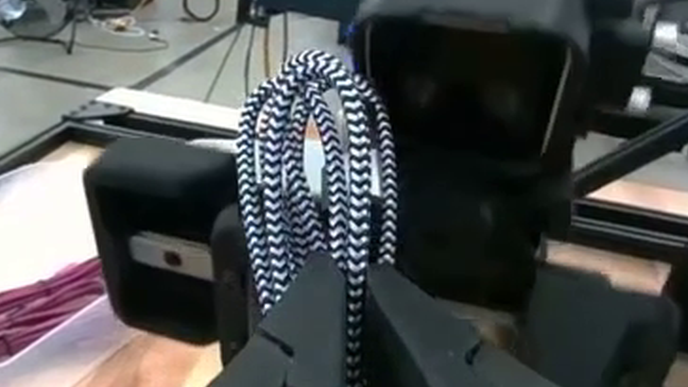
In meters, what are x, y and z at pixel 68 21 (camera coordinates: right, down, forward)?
(-1.710, -1.066, 3.659)

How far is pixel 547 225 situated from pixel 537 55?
4.6 cm

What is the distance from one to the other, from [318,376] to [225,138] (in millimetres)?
648

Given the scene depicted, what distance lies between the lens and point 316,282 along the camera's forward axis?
0.309 ft

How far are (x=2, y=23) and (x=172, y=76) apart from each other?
1166 mm

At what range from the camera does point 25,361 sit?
0.335 meters

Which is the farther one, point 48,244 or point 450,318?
point 48,244

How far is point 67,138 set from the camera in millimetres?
656

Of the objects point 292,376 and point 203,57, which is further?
point 203,57

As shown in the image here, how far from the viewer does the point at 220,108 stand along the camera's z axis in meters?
0.813

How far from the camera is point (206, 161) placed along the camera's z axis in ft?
0.528

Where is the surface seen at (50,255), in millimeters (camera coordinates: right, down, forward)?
(-240, 51, 484)

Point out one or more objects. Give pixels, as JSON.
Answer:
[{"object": "braided cable", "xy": [318, 176]}]

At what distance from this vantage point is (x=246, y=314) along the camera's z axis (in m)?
0.147

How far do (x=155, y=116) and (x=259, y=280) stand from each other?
641mm

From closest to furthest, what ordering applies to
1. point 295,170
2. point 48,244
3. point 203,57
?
1. point 295,170
2. point 48,244
3. point 203,57

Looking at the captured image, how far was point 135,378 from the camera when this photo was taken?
0.386m

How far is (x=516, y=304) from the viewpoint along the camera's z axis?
0.155m
